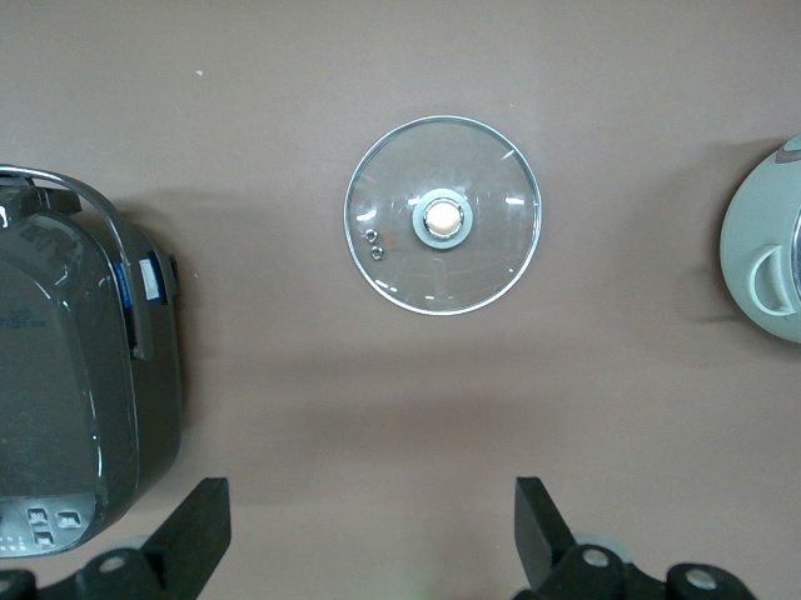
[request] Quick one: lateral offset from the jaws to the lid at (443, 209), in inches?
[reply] right by 2.2
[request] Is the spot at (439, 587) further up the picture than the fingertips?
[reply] no
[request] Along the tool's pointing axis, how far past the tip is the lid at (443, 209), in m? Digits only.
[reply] 0.423
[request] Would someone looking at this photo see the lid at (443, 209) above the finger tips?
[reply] yes
